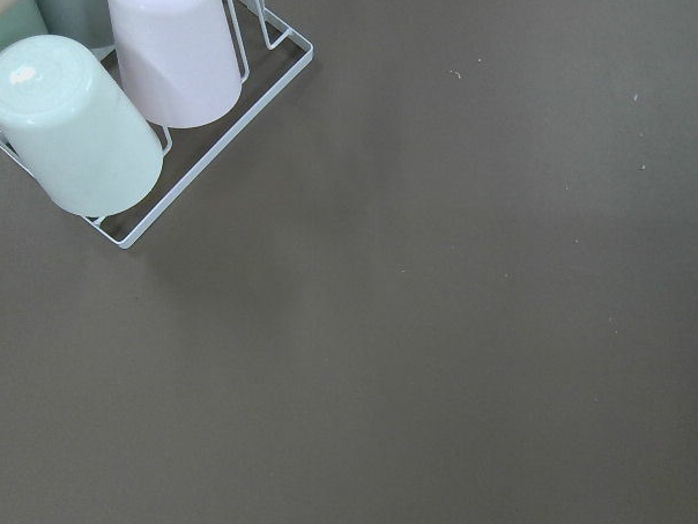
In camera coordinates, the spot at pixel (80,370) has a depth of 38.0 cm.
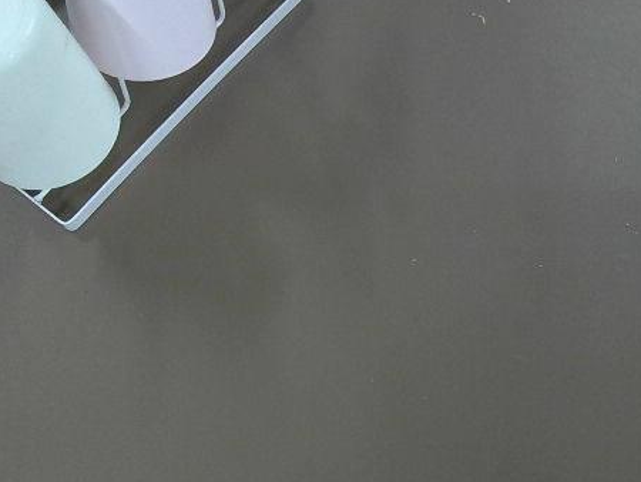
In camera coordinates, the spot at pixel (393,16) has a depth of 46.6 cm.
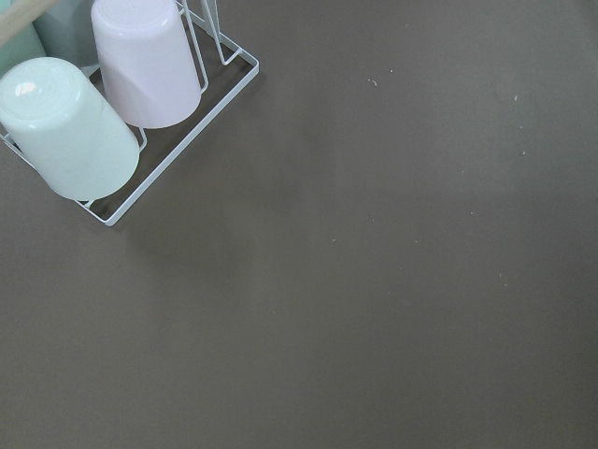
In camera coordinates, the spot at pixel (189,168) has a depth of 42.9 cm.
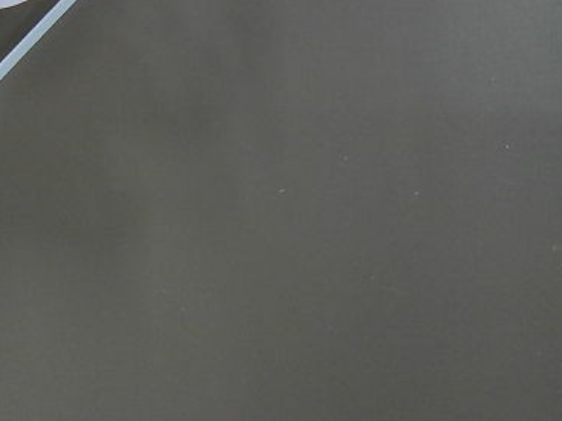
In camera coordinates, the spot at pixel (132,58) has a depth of 42.8 cm.
